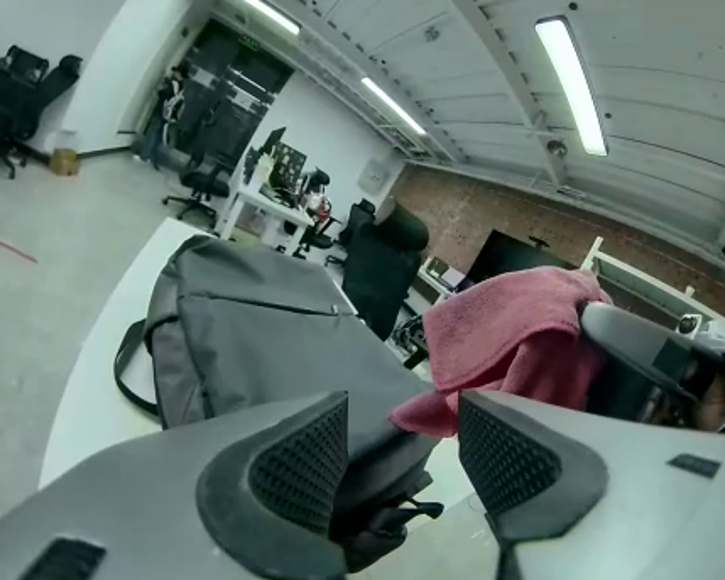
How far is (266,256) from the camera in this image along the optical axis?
0.442 m

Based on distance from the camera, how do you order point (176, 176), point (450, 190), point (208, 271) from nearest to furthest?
point (208, 271) → point (176, 176) → point (450, 190)

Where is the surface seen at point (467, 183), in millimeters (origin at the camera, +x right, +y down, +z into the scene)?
(1856, -1929, 4109)

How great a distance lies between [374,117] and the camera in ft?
14.419

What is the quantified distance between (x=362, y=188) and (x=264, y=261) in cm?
518.8

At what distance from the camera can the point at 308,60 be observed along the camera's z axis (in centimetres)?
356.9

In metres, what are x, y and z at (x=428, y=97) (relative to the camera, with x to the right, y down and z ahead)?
(0.888, -2.843, 3.085)

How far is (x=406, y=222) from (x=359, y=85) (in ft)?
13.432

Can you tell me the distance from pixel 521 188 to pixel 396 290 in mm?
3235

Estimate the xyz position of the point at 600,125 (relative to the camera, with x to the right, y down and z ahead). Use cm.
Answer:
(174.7, -123.0, 118.6)

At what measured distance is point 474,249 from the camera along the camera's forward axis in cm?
362.3

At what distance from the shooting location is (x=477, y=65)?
6.212 feet

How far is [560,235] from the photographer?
2642mm

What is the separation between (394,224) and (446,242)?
10.926 feet

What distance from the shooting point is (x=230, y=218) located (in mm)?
1745

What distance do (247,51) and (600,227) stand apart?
6.339 m

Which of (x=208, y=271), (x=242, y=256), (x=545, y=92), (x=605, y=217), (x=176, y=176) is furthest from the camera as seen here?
(x=176, y=176)

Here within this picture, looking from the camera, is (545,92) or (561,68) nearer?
(561,68)

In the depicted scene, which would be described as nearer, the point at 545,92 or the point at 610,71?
the point at 610,71

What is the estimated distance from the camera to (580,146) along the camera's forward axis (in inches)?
76.23

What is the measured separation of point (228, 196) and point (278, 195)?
124.7 centimetres

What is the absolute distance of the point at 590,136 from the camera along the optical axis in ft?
4.371
